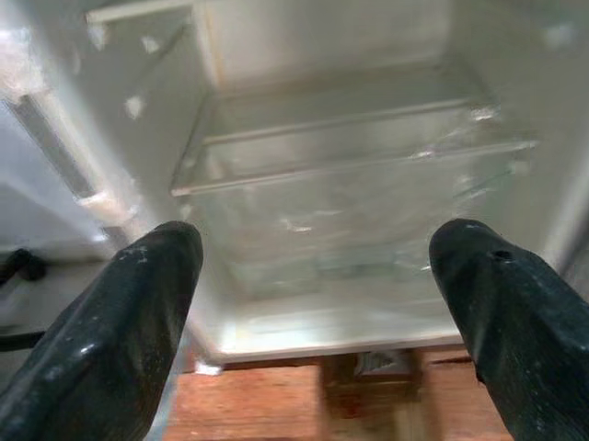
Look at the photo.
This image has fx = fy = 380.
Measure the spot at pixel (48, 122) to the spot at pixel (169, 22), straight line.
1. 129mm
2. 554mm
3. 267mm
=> 3
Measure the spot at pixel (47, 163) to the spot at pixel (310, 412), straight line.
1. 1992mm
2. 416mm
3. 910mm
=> 2
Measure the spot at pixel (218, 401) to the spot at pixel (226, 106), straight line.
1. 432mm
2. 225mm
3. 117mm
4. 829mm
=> 1
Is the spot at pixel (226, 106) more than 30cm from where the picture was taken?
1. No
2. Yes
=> 2
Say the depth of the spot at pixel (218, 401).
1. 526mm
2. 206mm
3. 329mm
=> 1
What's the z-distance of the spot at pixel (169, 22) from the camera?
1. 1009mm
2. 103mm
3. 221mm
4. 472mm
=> 4
